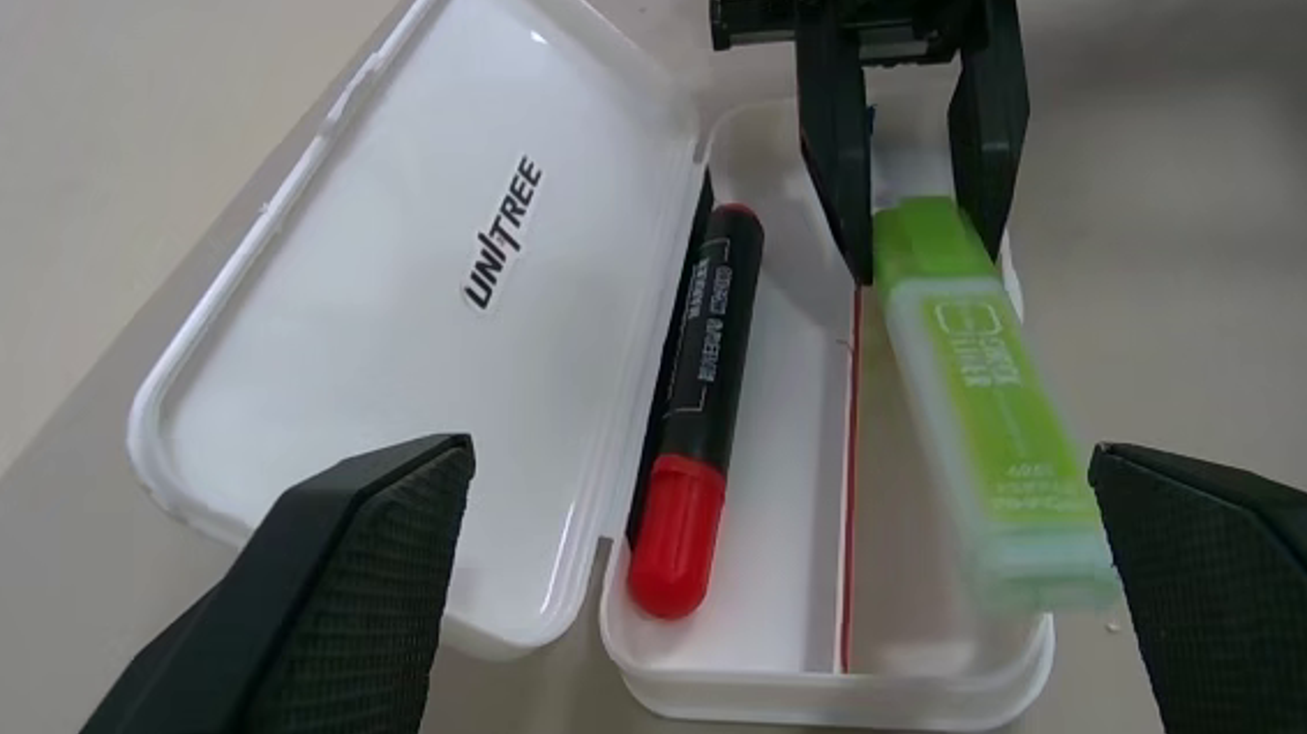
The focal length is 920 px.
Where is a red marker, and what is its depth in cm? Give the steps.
Position in the image: (698, 414)
Opposite edges: (669, 405), (735, 418)
Span in pixels = sqrt((735 - 669)**2 + (418 - 405)**2) = 67 px
Real span ~ 1.6 cm
Depth = focal length * real span / span in pixels = 920 * 1.6 / 67 = 22.0 cm
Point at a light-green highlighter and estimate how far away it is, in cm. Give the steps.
Position in the image: (991, 428)
Opposite edges: (923, 431), (1042, 389)
Span in pixels = sqrt((1042 - 923)**2 + (431 - 389)**2) = 126 px
Real span ~ 2.4 cm
Depth = focal length * real span / span in pixels = 920 * 2.4 / 126 = 17.5 cm
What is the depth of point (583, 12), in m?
0.274
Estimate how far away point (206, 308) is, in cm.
16.0
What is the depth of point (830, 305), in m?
0.248
